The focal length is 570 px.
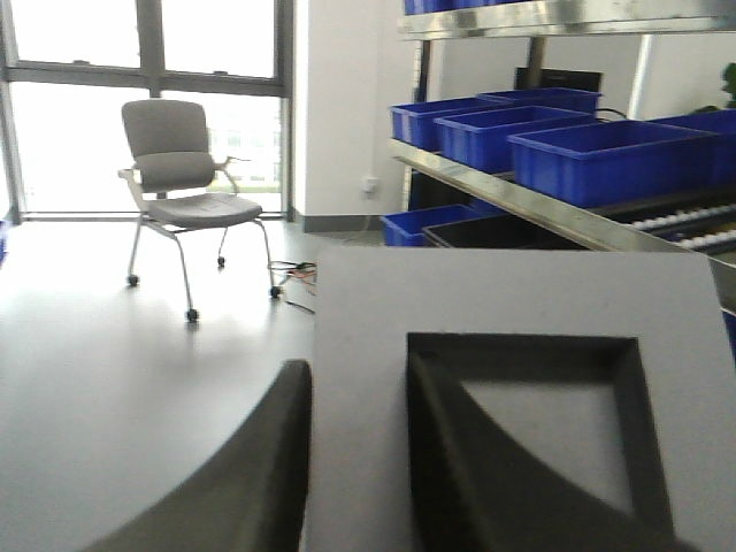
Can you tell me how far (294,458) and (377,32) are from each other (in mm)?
3687

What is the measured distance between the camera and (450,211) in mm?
2778

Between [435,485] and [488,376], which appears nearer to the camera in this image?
[435,485]

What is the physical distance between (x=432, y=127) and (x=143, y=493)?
1716 millimetres

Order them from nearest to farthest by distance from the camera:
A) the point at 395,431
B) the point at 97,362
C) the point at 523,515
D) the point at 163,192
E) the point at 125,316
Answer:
the point at 523,515 < the point at 395,431 < the point at 97,362 < the point at 125,316 < the point at 163,192

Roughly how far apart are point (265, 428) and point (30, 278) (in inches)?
122.92

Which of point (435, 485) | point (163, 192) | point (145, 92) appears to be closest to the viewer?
point (435, 485)

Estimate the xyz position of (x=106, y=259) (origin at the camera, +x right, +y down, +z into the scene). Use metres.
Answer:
(-1.355, 0.036, 3.118)

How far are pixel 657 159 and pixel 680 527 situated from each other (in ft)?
5.446

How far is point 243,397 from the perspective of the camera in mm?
1966

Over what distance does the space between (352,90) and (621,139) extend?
81.03 inches

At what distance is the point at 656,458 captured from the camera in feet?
0.359

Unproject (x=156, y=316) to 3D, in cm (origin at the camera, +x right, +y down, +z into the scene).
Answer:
(-86.6, 28.1, 249.8)

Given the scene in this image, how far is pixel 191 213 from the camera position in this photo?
252.3 cm

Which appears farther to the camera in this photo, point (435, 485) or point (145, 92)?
point (145, 92)

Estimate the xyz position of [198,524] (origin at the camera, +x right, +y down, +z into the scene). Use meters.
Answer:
(-0.019, 0.032, 0.068)

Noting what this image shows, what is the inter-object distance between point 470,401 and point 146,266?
314.9 centimetres

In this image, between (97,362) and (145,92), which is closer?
(97,362)

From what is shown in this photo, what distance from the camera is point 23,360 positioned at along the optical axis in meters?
2.096

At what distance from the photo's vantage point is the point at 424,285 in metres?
0.122

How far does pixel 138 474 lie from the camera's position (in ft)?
5.199

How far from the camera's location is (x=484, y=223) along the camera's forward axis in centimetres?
236.6

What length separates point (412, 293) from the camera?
0.120 m
